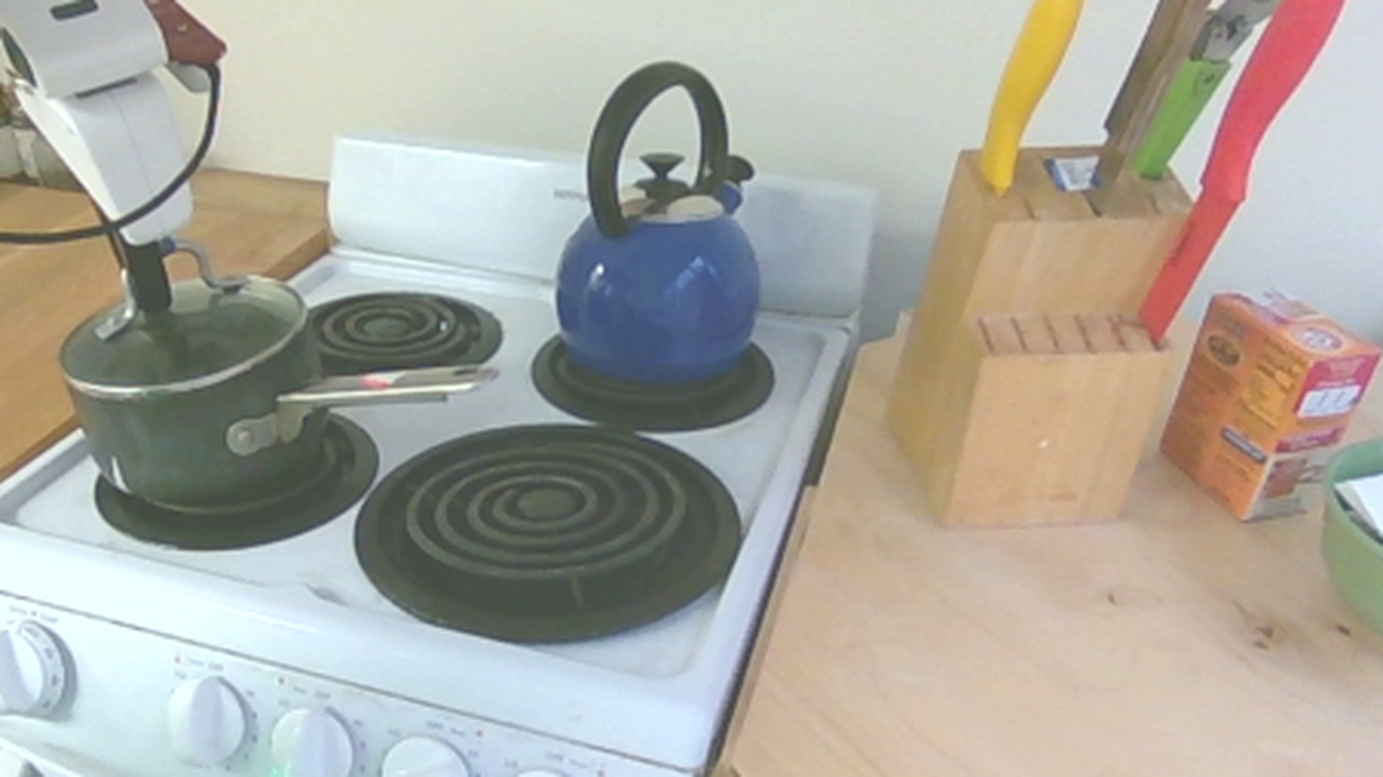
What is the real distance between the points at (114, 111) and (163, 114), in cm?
2.3
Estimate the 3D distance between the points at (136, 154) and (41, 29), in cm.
6.7
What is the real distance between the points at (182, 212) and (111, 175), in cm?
3.9
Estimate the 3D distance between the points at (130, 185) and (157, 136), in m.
0.027
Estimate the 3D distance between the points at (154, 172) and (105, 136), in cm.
2.8
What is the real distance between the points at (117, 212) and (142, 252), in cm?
11.2
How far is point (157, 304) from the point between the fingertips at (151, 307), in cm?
1.0
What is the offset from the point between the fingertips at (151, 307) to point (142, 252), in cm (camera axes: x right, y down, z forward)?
0.8, -2.5, -4.1
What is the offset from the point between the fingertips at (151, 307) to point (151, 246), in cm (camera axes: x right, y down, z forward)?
1.3, -2.9, -4.0
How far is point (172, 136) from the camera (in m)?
0.578
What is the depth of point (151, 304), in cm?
72.2
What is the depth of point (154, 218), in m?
0.593
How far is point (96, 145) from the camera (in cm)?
56.1
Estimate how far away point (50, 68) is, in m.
0.540
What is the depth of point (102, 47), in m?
0.547
